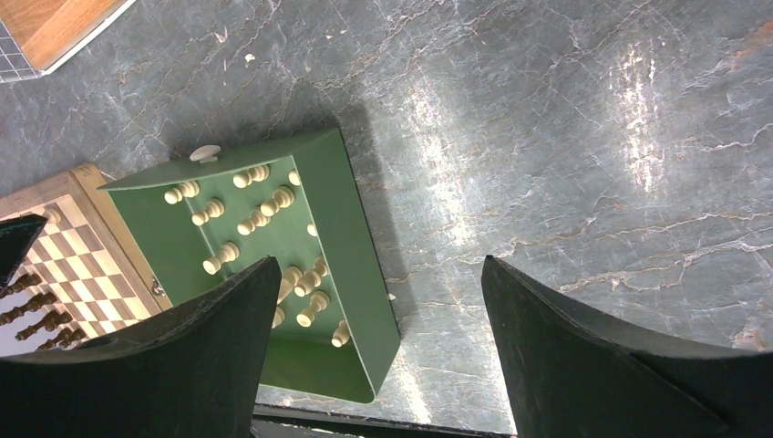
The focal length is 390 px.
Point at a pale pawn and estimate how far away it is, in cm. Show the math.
Pixel: (320, 300)
Edge pixels: (299, 323), (325, 294)
Span in pixels = √((325 - 299)² + (323 - 294)²) = 39 px
Actual span ≈ 3.3 cm
Distance = focal length × actual span / span in pixels = 390 × 3.3 / 39 = 33.0 cm
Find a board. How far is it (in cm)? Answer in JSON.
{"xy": [97, 278], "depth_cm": 44.7}
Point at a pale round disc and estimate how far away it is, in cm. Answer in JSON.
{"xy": [205, 152], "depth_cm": 26.7}
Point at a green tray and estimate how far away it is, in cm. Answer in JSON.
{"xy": [342, 373], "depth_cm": 32.5}
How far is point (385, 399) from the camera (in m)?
0.383
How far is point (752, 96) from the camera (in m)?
0.176
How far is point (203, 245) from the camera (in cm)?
37.5
